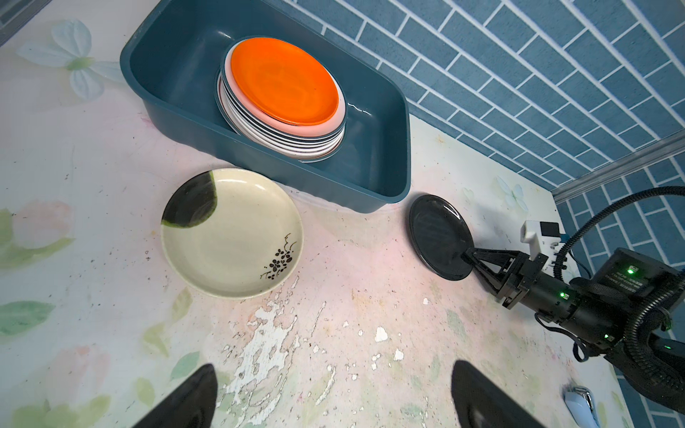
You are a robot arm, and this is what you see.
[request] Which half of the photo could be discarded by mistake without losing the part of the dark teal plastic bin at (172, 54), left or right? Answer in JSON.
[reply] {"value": "right"}
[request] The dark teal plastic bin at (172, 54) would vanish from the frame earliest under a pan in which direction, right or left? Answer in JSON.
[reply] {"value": "right"}
